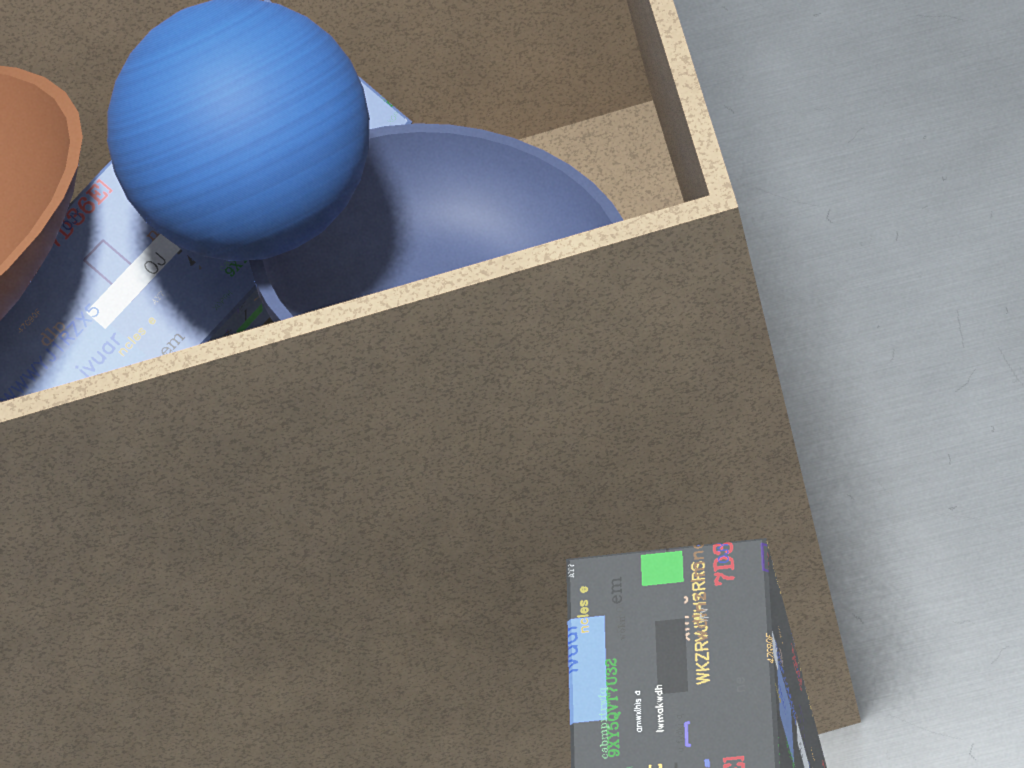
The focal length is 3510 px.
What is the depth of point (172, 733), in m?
0.78
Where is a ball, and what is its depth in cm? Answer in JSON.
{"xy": [238, 129], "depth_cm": 73.2}
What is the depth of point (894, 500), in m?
0.88
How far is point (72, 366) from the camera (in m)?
0.80
